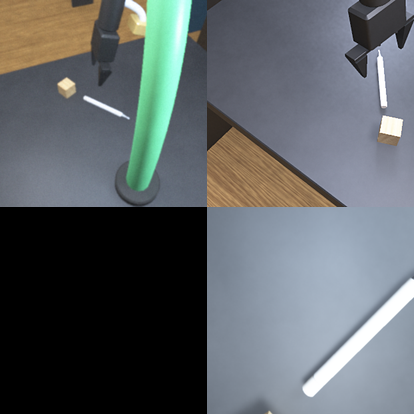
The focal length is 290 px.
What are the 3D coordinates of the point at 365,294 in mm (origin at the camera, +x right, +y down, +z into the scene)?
(38, -11, 200)

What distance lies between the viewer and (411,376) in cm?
21.7

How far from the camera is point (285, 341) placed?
0.212 metres

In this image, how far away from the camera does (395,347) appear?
21.1 cm

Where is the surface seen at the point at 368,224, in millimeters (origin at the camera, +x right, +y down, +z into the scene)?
(38, -56, 187)

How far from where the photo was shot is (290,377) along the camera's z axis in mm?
219

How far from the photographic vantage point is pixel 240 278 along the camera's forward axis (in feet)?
0.656

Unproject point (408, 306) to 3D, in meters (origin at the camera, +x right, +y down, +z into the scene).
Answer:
(0.070, -0.003, 0.202)

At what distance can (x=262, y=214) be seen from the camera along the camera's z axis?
188 millimetres

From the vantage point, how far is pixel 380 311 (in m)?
0.195

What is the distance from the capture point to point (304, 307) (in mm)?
204

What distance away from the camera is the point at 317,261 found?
195 millimetres
